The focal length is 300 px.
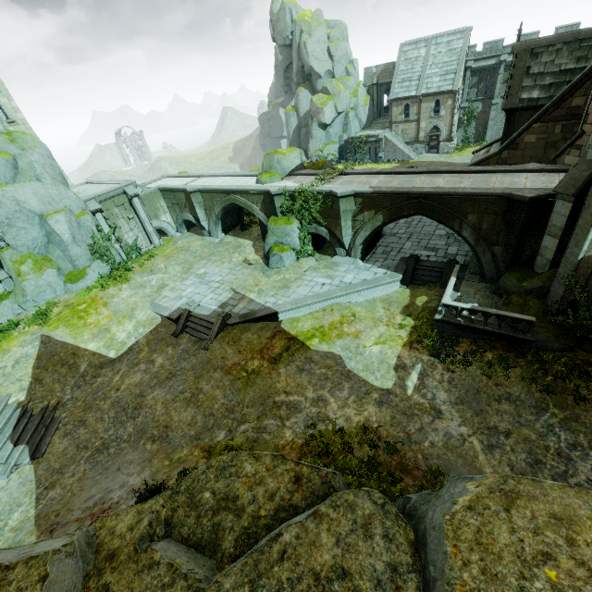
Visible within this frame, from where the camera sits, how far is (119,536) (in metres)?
4.68

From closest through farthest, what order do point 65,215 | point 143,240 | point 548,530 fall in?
1. point 548,530
2. point 65,215
3. point 143,240

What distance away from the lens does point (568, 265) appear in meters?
12.0

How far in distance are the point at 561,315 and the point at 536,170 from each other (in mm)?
7965

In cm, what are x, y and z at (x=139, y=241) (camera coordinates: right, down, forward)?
(-1475, -509, 2784)

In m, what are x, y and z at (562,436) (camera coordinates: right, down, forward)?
(9.68, 5.09, 10.74)

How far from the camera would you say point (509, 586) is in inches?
103

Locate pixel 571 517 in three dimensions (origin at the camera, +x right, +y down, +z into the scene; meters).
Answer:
(2.65, 2.13, 2.85)

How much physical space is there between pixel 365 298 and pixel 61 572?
55.3 ft

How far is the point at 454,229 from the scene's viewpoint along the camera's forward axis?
16.0 m

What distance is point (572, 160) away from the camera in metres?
14.7

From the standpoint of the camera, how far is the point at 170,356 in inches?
689

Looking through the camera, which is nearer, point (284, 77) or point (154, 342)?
point (154, 342)

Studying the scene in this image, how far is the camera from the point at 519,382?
12477mm

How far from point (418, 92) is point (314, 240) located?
31.7 metres

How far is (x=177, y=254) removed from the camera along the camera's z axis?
2644cm

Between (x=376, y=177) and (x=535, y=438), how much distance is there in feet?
53.2

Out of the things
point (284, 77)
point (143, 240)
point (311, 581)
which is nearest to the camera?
point (311, 581)

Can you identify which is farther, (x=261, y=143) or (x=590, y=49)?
(x=261, y=143)

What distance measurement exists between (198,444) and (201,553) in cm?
975

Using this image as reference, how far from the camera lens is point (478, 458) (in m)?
10.9

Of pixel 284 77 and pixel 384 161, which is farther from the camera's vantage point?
pixel 284 77

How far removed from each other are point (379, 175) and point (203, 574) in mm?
20976
